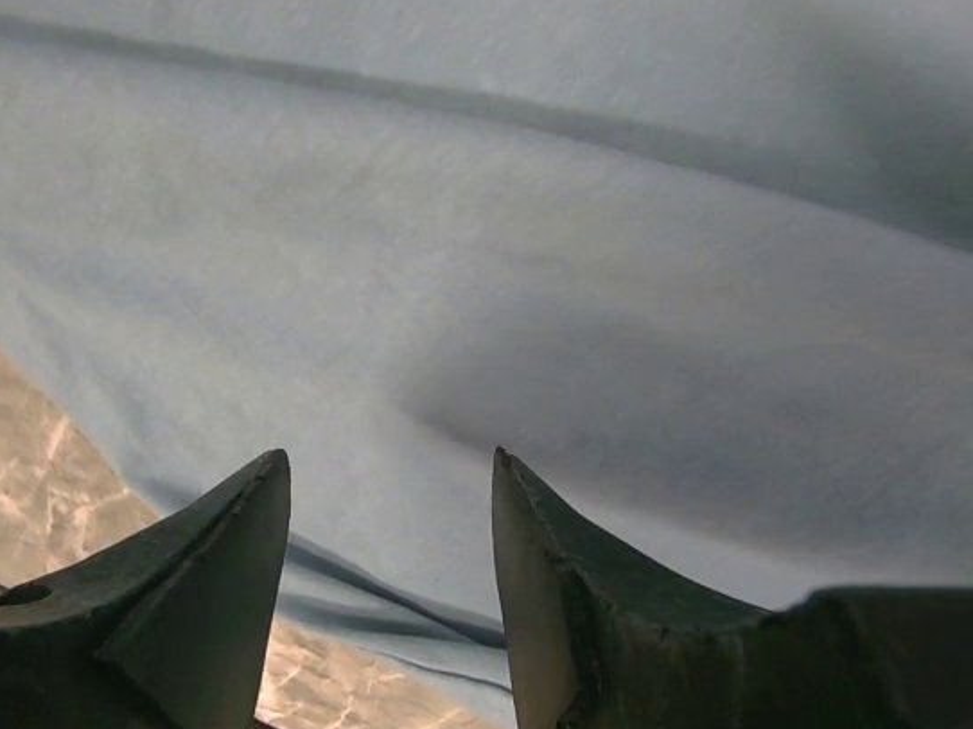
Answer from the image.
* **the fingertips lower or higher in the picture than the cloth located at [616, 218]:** lower
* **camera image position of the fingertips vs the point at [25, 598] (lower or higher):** higher
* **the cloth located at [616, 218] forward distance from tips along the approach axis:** 0.039 m
